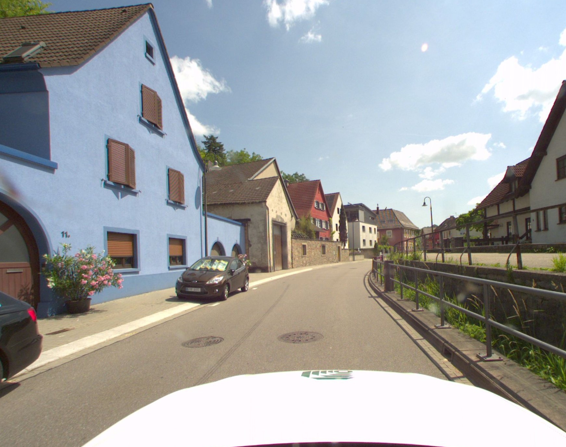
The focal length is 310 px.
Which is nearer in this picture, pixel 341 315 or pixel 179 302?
pixel 341 315

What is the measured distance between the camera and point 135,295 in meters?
12.2

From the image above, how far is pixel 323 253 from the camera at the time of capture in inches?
1513

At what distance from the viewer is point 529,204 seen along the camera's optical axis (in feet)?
67.0

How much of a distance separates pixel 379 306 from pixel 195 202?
12041mm

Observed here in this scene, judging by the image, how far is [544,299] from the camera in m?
4.22

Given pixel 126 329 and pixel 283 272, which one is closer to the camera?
pixel 126 329

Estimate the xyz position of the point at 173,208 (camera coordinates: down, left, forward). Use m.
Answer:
(-0.63, 4.89, 15.36)

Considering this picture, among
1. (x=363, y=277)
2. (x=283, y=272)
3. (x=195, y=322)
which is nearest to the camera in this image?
(x=195, y=322)

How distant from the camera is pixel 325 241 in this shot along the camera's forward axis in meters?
38.6

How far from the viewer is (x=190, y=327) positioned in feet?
22.6

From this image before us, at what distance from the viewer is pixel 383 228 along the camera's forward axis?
252 feet

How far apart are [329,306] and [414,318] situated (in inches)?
119

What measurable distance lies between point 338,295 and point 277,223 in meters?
16.7

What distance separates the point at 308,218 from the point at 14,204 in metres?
34.0

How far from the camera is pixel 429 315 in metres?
6.24

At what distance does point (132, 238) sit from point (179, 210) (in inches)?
139

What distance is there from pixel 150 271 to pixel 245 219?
41.6ft

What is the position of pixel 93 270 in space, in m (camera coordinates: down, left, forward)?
(1.35, 5.21, 9.49)

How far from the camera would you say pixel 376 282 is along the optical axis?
13.9 m

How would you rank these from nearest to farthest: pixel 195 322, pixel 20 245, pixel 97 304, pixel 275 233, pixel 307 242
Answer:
pixel 195 322, pixel 20 245, pixel 97 304, pixel 275 233, pixel 307 242

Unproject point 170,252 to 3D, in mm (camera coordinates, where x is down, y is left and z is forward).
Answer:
(1326, 4970, 14918)
